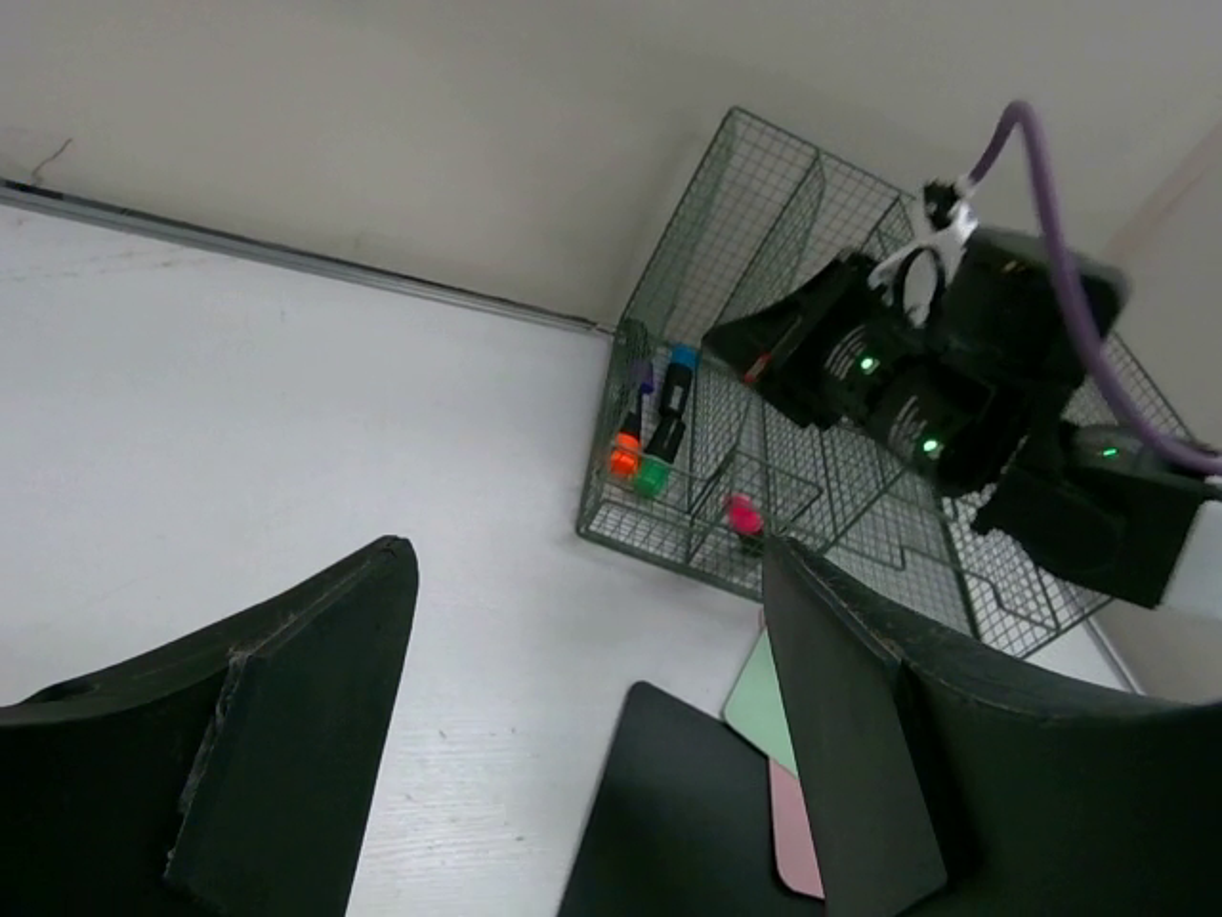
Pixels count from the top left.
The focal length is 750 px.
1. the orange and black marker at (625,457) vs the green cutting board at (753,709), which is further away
The orange and black marker.
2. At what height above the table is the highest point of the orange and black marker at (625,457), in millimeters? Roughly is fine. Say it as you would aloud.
Twenty-three millimetres.
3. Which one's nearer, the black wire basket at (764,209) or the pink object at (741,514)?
The pink object.
